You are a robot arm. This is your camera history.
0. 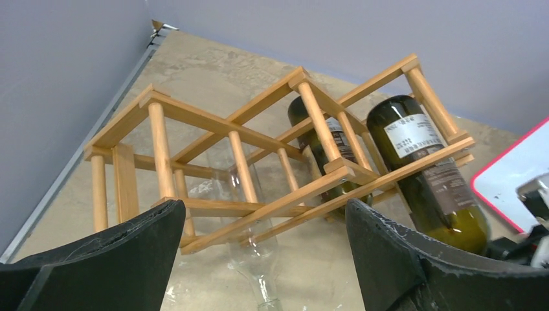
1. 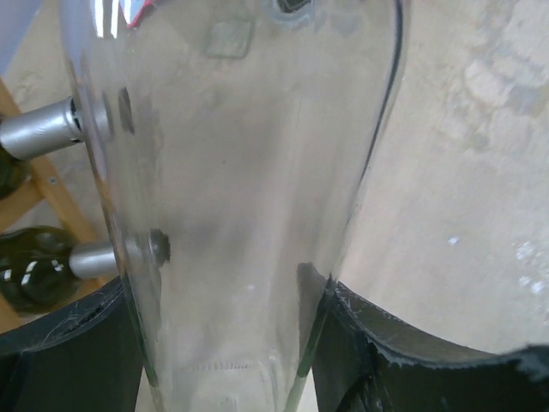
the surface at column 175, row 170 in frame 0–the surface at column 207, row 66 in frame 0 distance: 30 cm
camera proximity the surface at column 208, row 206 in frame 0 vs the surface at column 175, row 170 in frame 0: the surface at column 208, row 206 in frame 0
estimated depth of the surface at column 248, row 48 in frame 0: 63 cm
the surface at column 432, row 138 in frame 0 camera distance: 33 cm
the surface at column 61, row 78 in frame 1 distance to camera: 46 cm
